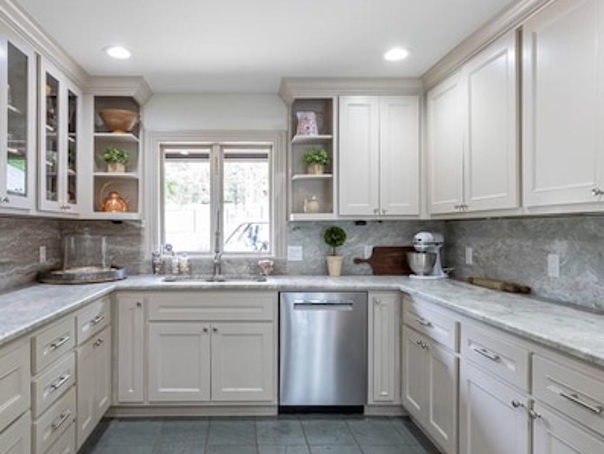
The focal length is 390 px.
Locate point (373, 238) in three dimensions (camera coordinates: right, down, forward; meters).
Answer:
(0.57, 0.09, 3.42)

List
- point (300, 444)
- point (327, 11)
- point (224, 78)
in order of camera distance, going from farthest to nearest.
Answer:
point (224, 78) > point (300, 444) > point (327, 11)

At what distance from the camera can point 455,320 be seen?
2200 mm

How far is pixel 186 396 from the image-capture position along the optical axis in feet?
8.73

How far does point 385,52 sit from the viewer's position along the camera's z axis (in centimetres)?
261

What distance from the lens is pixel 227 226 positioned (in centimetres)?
335

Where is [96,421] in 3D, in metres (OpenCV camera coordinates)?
(-1.29, 1.21, 2.32)

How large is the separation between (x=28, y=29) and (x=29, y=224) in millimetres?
1273

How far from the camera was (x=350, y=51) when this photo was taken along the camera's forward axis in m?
2.56

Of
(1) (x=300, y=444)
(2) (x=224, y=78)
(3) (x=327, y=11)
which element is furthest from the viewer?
(2) (x=224, y=78)

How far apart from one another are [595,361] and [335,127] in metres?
2.18

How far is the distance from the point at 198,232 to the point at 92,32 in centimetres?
169

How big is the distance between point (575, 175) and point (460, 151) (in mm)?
952

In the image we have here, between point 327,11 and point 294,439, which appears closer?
point 327,11

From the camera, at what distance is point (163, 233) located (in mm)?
3248

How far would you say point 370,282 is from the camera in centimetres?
300

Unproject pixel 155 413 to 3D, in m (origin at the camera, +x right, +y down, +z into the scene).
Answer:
(-1.04, 1.31, 2.66)

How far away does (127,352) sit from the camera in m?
2.60

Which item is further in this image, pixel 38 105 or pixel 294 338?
pixel 294 338

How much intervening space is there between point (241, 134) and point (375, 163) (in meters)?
1.12

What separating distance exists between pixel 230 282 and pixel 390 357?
124 centimetres

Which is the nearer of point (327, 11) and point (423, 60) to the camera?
point (327, 11)

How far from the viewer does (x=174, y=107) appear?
10.5 feet
